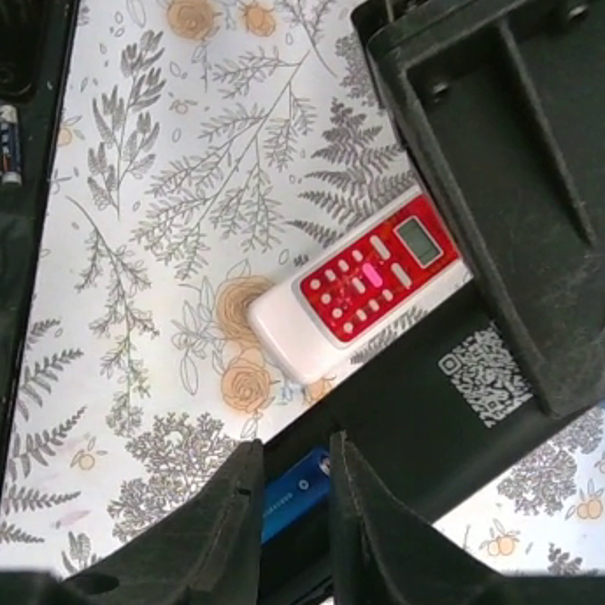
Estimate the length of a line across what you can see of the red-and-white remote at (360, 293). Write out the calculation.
Real size ≈ 4.8 cm
Opposite edges: (331, 253), (383, 325)
Size in pixels = sqrt((383 - 331)^2 + (325 - 253)^2) = 89 px
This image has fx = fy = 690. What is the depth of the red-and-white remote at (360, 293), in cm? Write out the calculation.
Depth = focal length * real size / size in pixels = 690 * 4.8 / 89 = 37.2 cm
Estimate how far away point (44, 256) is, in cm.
35.7
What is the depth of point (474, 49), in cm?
13.5
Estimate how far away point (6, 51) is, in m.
0.364
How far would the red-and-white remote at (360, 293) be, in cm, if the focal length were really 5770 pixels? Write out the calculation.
Depth = focal length * real size / size in pixels = 5770 * 4.8 / 89 = 311.2 cm
